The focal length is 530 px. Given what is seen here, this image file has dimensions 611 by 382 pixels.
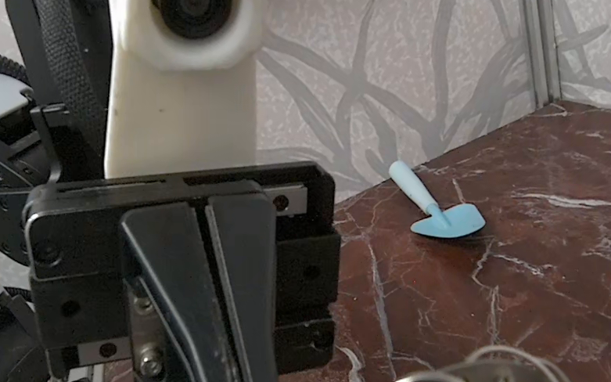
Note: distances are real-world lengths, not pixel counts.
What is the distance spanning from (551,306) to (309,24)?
0.47 meters

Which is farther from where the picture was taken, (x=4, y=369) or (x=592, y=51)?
(x=592, y=51)

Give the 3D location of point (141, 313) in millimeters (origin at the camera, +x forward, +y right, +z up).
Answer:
(155, -50, -35)

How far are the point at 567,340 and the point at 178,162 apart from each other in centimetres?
36.0

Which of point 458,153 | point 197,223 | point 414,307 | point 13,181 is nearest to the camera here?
point 197,223

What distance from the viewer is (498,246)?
547mm

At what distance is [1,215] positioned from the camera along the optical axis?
248mm

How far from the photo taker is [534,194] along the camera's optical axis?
0.61 m

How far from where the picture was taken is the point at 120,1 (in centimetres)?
12.7

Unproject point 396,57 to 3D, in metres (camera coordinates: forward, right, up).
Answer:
(0.804, 0.130, 0.184)

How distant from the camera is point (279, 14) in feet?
2.40

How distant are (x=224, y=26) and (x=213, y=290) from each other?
0.06 m

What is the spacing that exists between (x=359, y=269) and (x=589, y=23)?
48.3cm

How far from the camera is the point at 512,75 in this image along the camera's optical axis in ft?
2.86

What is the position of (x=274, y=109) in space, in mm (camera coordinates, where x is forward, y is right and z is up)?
(765, -48, 108)

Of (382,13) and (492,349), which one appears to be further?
(382,13)

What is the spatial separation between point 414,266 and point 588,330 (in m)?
0.17

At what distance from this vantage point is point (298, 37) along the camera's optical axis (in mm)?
749

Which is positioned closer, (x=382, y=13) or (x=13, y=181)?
(x=13, y=181)

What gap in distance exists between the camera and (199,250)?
141mm

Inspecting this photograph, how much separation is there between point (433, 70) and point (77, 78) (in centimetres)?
68.8

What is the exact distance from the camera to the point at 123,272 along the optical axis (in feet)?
0.51

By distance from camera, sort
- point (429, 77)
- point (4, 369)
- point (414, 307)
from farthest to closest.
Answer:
point (429, 77)
point (414, 307)
point (4, 369)
